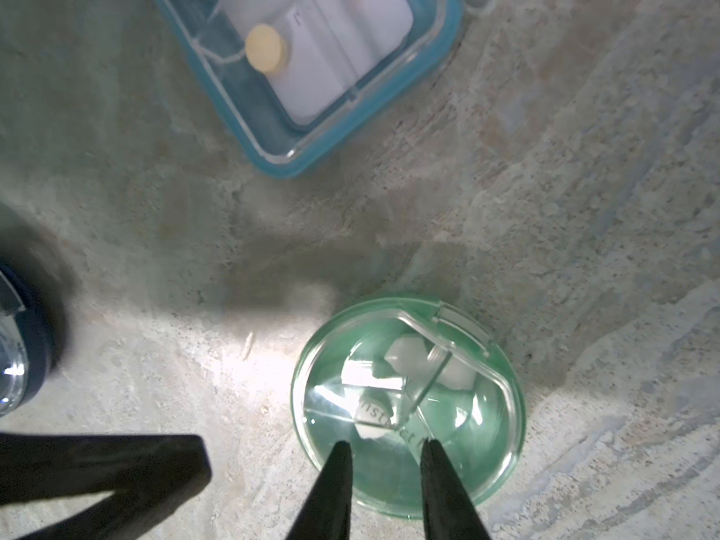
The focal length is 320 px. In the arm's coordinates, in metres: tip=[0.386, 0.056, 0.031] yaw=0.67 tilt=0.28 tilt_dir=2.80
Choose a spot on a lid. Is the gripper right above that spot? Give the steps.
Lid: pixel (404, 376)
Where the gripper would land: (388, 418)
Error right in the picture: about 0.005 m
Error up in the picture: about 0.015 m
Picture right, in the arm's axes = (cos(yaw), sin(yaw)) = (cos(0.67), sin(0.67)) = (0.784, 0.621)
Picture up, in the arm's axes = (-sin(yaw), cos(yaw)) = (-0.621, 0.784)
Move = error right * picture right + error up * picture up = 0.005 * (0.784, 0.621) + 0.015 * (-0.621, 0.784) = (-0.005, 0.015) m
Goal = tip + move = (0.386, 0.056) + (-0.005, 0.015) = (0.381, 0.071) m
Distance to move = sqrt((-0.005)^2 + 0.015^2) = 0.016 m
Lined up (within 0.02 m)? 0.016 < 0.02, so yes
